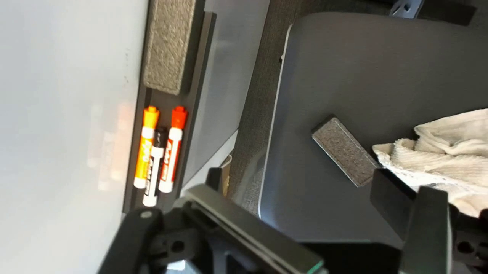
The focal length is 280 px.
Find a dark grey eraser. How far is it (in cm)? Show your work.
Location: (345, 150)
Endpoints: (334, 162), (357, 141)
Apparent size = sqrt((357 - 334)^2 + (162 - 141)^2) = 31 px
Real size: about 5.0 cm
Depth = focal length * real size / apparent size = 280 * 5.0 / 31 = 45.2 cm
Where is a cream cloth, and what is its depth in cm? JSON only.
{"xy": [458, 152], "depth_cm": 40.0}
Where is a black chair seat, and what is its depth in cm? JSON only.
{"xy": [323, 75], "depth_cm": 47.1}
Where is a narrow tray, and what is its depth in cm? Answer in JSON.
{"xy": [164, 97], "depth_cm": 36.4}
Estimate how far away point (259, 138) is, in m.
1.38
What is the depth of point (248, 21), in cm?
90.5
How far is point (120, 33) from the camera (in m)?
0.29
